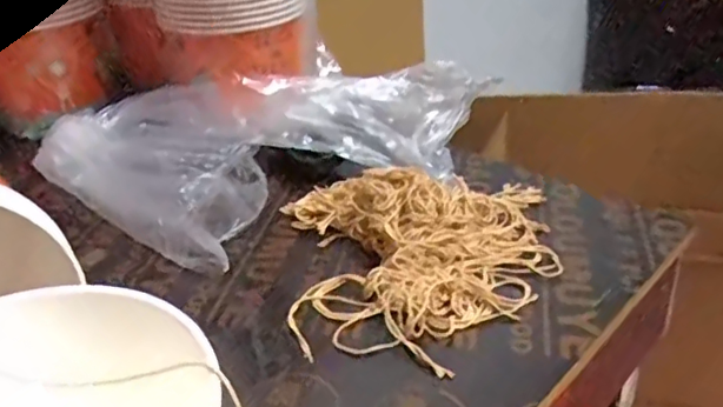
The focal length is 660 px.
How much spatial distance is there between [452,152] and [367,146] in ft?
0.311

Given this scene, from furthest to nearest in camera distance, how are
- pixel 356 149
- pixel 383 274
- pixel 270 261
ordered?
pixel 356 149, pixel 270 261, pixel 383 274

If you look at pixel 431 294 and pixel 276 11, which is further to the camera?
pixel 276 11

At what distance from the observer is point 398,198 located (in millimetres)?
541

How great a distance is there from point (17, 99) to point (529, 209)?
61.8 centimetres

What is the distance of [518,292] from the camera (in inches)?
19.61

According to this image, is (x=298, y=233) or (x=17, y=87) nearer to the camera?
(x=298, y=233)

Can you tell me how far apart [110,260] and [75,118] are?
229 mm

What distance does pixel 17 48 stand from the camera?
0.771 meters

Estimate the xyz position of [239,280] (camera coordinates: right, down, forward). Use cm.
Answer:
(-9.8, 6.2, 53.0)

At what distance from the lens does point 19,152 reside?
81.3 cm

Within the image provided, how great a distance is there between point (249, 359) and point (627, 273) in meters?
0.290

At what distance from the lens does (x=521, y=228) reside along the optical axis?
22.41 inches

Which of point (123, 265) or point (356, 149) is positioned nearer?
point (123, 265)

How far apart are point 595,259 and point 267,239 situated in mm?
274

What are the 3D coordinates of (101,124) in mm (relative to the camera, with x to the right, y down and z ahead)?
(-292, -89, 740)

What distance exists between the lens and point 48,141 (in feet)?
2.386

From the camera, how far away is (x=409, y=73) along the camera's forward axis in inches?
28.59

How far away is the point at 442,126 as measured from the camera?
0.699m

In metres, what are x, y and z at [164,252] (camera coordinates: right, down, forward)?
(-0.169, 0.042, 0.566)

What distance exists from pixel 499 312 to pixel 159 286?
0.891 ft

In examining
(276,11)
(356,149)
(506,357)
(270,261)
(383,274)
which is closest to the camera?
(506,357)

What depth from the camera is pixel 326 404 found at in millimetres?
415
